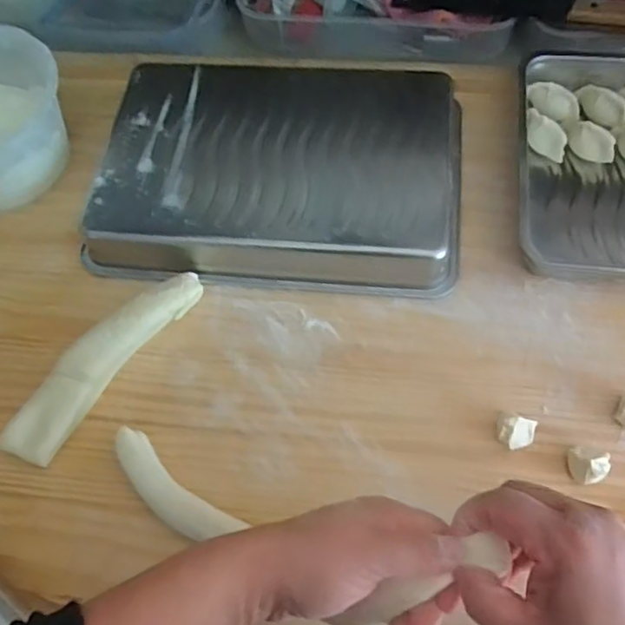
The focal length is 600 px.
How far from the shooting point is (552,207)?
766 millimetres

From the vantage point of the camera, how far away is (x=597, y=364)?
1.500 feet

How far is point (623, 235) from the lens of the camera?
0.756m

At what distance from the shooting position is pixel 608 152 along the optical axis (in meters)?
0.523

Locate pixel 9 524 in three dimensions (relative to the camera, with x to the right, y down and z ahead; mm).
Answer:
(-223, 156, 440)

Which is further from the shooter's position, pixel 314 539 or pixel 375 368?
pixel 375 368

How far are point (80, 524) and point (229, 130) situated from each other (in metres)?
0.345

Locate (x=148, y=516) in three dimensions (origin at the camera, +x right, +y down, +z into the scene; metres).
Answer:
(-0.116, 0.145, 0.424)

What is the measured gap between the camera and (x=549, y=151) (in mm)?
540

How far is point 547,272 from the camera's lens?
19.44 inches

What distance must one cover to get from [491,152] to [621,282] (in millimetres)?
164

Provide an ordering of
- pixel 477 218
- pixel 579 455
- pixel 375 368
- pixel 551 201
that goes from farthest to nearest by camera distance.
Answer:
1. pixel 551 201
2. pixel 477 218
3. pixel 375 368
4. pixel 579 455

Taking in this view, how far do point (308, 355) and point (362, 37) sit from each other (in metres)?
0.403

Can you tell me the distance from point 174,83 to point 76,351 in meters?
0.276

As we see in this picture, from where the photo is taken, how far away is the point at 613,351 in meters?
0.464

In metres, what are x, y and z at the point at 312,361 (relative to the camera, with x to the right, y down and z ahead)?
(0.000, 0.039, 0.475)

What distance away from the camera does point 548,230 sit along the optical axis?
751mm

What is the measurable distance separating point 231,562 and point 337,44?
58.3 centimetres

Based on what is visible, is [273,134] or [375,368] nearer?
[375,368]

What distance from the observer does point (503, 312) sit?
478 millimetres

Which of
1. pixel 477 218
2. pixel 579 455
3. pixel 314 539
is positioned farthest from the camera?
pixel 477 218

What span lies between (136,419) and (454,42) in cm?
50.3
